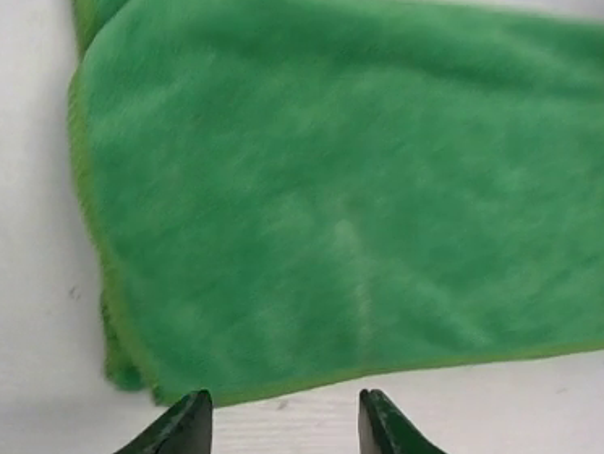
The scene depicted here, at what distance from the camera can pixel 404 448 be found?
0.10 metres

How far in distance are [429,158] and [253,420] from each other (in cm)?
12.9

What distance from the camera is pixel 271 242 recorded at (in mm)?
242

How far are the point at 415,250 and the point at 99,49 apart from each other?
13.9 cm

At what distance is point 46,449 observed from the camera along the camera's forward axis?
219mm

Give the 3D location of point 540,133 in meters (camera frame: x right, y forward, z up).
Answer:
(0.107, 0.286, 0.041)

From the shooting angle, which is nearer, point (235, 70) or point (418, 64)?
point (235, 70)

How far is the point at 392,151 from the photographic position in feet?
0.85

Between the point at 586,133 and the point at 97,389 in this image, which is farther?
the point at 586,133

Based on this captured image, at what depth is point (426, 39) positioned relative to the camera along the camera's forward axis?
26.8cm

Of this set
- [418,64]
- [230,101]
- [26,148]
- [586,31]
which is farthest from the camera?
[586,31]

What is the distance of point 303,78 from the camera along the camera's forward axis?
0.25m

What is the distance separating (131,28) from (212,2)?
0.03 meters

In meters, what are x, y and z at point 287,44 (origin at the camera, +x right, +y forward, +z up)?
(-0.005, 0.249, 0.069)

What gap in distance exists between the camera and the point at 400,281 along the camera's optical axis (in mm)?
256

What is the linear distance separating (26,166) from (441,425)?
0.20m

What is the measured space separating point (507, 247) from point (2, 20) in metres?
0.21

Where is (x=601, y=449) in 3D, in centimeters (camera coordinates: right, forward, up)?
(15.4, 30.7, -11.4)

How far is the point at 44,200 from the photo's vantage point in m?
0.22

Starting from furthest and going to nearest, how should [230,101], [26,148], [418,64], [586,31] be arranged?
[586,31] → [418,64] → [230,101] → [26,148]

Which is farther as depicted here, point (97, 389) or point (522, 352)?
point (522, 352)

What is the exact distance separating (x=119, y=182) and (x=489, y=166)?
15.4 cm

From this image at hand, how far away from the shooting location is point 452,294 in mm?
264
